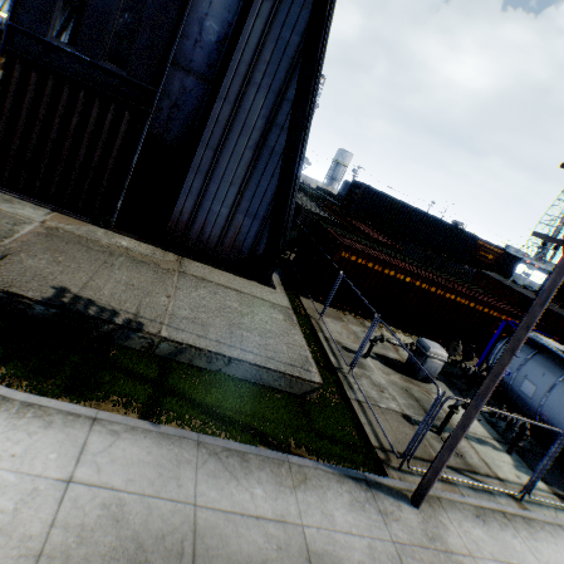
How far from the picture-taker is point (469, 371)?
15.8 meters

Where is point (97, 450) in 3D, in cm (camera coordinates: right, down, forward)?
(-293, 265, 667)

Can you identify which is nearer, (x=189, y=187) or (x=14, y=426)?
(x=14, y=426)

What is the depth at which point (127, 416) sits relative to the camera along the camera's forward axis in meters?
7.82

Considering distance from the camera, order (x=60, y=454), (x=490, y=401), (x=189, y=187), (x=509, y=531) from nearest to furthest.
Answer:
(x=60, y=454) → (x=509, y=531) → (x=189, y=187) → (x=490, y=401)

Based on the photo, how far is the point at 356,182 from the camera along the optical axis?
3357cm

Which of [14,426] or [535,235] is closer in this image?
[14,426]

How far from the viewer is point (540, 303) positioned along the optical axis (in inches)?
288

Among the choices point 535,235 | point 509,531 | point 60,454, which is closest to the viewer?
point 60,454

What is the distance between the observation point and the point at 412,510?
337 inches

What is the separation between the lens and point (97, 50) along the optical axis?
12191 millimetres

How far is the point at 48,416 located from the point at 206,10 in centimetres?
1233

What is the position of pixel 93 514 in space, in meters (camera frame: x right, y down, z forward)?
(-2.55, 3.12, 5.75)

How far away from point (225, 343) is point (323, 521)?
181 inches

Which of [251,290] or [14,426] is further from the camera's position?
[251,290]

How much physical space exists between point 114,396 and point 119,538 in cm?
299

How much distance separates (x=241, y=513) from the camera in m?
6.78

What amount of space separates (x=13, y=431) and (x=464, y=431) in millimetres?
7895

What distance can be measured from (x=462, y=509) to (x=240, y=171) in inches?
465

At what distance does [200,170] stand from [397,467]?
11.0 metres

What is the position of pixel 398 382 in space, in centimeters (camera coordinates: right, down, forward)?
(406, 342, 1419)

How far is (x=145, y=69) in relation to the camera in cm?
1259

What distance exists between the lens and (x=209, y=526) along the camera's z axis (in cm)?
632
